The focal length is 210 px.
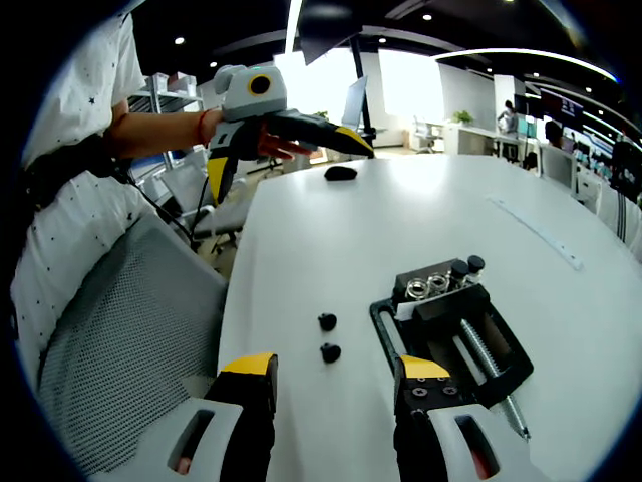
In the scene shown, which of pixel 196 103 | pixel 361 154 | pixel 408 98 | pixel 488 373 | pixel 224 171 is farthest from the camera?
pixel 408 98

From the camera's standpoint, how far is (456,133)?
2.763 metres

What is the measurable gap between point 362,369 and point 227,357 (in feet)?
0.469

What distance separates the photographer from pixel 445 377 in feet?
0.246

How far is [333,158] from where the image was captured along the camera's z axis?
334.1cm

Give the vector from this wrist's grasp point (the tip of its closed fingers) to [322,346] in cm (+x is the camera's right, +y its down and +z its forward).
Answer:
(-1.2, 2.3, 6.0)

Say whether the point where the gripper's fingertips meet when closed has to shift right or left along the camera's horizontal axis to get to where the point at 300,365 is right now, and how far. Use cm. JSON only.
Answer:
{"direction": "left", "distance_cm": 3.4}

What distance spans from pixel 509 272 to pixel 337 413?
0.284 meters

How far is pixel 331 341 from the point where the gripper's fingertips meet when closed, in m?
0.078

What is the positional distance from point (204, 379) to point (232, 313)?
9.3 cm

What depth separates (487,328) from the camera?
0.488ft

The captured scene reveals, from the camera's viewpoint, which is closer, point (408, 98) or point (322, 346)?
point (322, 346)

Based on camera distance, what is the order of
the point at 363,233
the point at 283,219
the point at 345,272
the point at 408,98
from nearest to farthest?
the point at 345,272
the point at 363,233
the point at 283,219
the point at 408,98

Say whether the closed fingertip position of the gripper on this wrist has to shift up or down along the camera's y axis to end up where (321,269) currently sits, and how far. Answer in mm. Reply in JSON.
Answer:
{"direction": "up", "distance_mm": 43}

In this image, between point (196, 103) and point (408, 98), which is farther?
point (408, 98)

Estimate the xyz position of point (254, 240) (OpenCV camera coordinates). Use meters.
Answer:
(-0.143, -0.028, 0.376)

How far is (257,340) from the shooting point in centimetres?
20.8

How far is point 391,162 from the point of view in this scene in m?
0.686

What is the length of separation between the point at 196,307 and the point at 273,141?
241mm

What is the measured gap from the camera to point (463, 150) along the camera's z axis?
2916 mm

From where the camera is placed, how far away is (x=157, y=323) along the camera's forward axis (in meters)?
0.166

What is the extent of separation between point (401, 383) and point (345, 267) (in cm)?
20.6

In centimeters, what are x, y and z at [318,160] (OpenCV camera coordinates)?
(-23.0, -169.1, 349.1)

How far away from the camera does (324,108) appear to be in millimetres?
3439

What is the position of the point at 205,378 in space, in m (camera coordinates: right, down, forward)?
(-0.145, 0.140, 0.183)

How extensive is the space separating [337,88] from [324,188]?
13.393 feet

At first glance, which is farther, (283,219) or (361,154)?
(283,219)
